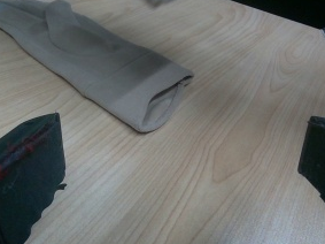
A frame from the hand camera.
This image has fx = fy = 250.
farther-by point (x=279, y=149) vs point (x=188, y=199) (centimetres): 4.0
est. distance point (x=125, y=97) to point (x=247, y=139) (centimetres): 9.7
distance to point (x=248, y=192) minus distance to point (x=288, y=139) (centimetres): -4.0
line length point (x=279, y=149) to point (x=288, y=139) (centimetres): 1.6
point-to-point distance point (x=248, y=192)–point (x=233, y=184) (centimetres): 0.9
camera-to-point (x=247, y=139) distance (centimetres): 18.2
